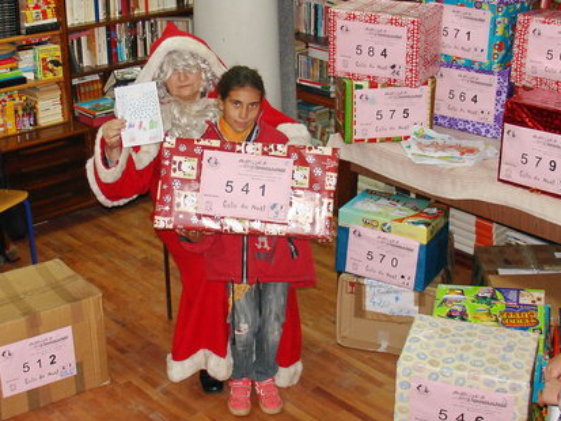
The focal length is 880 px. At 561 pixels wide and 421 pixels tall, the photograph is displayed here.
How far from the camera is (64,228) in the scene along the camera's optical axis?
4825 mm

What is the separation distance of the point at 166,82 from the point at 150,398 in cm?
120

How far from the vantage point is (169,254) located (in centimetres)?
415

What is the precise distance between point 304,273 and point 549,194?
870 millimetres

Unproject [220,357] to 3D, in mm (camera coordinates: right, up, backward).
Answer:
(-222, -548, -3283)

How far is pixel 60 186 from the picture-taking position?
4846mm

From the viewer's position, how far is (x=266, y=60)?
4.42 meters

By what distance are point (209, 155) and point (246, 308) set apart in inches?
23.9

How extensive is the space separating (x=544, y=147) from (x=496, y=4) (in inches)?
22.1

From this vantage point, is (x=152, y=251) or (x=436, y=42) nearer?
(x=436, y=42)

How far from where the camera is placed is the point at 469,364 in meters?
2.56

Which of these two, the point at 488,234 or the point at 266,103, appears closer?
the point at 266,103

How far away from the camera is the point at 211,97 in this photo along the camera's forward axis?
128 inches

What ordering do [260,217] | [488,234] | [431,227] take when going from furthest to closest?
1. [488,234]
2. [431,227]
3. [260,217]

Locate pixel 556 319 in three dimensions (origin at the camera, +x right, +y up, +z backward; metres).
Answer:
(0.92, -0.36, -3.00)

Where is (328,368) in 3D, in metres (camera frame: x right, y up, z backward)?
(0.19, -0.63, -3.55)

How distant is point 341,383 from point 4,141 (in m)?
2.31

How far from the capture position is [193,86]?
320 cm

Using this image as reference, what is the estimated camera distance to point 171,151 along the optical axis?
2.89 metres

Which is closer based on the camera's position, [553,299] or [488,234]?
[553,299]

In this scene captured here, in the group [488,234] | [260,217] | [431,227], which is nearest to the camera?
[260,217]

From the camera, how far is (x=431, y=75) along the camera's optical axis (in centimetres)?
338

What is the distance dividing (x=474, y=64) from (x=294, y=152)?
2.89 feet
